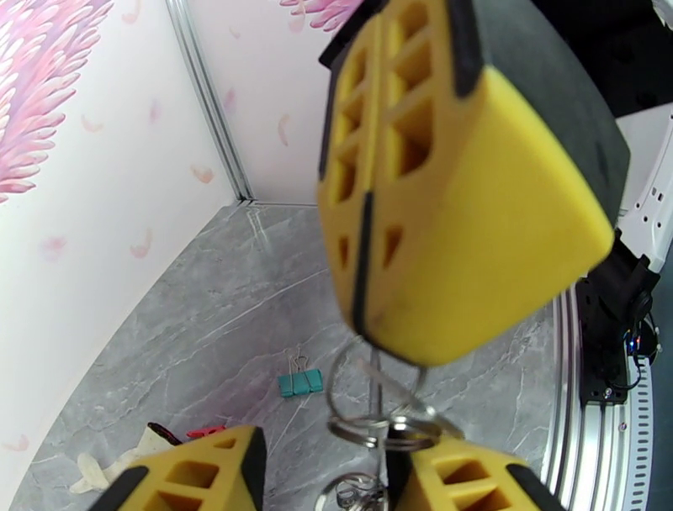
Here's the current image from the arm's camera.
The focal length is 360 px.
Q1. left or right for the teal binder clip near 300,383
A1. left

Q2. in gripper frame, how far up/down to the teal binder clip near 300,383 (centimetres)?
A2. down 23.2 centimetres

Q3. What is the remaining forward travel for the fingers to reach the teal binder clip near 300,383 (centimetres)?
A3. roughly 23.8 centimetres

